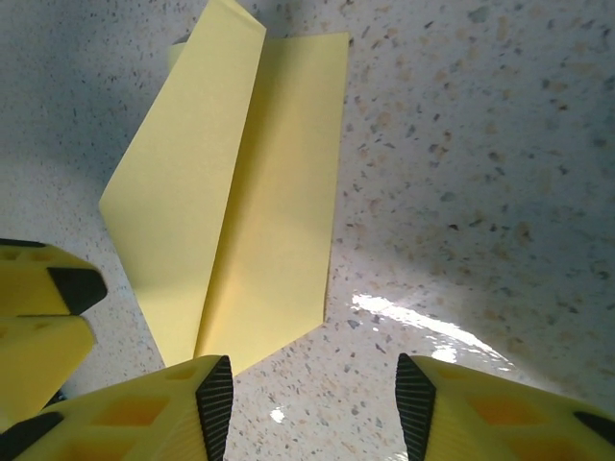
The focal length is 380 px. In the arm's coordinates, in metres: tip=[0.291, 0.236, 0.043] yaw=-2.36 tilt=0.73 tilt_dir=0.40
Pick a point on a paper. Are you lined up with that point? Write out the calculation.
Paper: at (265, 285)
Going straight down, the gripper lands at: (386, 323)
Offset right in the image: about -0.055 m
Offset up in the image: about 0.001 m
Image right, in the arm's axes = (cos(yaw), sin(yaw)) = (cos(-2.36), sin(-2.36)) = (-0.710, -0.704)
Image up, in the arm's axes = (-sin(yaw), cos(yaw)) = (0.704, -0.710)
Move = offset right * image right + offset up * image up = -0.055 * (-0.710, -0.704) + 0.001 * (0.704, -0.710) = (0.040, 0.038) m
New position = tip + move = (0.291, 0.236) + (0.040, 0.038) = (0.331, 0.274) m
Length of the move = sqrt(0.040^2 + 0.038^2) = 0.055 m
Lined up (within 0.02 m)? 0.055 >= 0.02, so no
